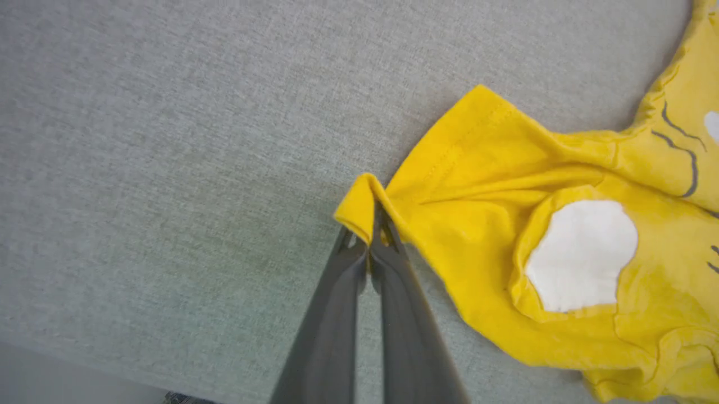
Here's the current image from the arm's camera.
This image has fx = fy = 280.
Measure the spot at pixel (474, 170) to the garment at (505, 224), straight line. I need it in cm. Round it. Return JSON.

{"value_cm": 3}

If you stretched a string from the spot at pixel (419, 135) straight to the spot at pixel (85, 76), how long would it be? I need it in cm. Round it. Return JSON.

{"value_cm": 14}

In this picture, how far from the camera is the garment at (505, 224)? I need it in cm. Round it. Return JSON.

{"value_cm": 13}

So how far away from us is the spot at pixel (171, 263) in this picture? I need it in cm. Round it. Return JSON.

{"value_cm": 11}

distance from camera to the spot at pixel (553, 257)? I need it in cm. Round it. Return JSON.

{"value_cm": 13}

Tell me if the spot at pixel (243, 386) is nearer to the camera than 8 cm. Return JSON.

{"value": false}

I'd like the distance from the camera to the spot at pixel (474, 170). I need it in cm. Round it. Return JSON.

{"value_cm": 13}

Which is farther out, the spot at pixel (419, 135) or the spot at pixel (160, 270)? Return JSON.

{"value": "spot at pixel (419, 135)"}

